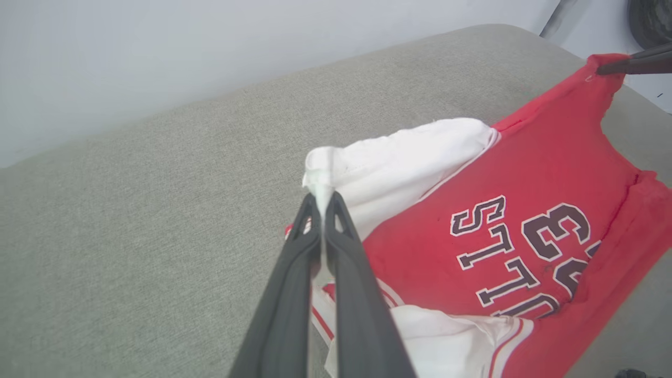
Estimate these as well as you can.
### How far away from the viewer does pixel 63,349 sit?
195 mm

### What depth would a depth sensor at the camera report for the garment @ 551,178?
292 mm

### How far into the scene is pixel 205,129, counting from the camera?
346 mm

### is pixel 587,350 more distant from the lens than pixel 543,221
no

